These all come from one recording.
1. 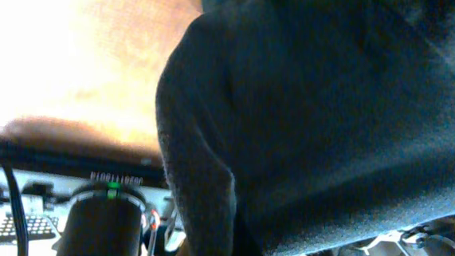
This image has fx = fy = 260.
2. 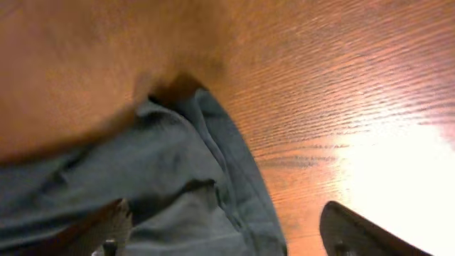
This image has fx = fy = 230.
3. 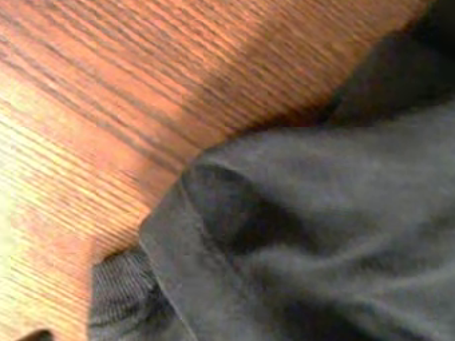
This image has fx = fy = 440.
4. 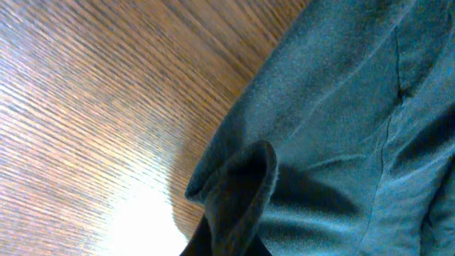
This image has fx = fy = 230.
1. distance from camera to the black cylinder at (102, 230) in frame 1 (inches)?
~7.7 inches
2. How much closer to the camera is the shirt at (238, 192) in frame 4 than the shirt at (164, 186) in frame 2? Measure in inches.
4.4 inches
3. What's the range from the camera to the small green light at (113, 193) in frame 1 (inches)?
~8.7 inches
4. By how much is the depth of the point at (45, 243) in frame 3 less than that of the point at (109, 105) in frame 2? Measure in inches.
1.1 inches
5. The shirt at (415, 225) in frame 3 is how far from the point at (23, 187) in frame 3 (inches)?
~5.1 inches
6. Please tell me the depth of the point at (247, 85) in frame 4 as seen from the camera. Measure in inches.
~4.3 inches
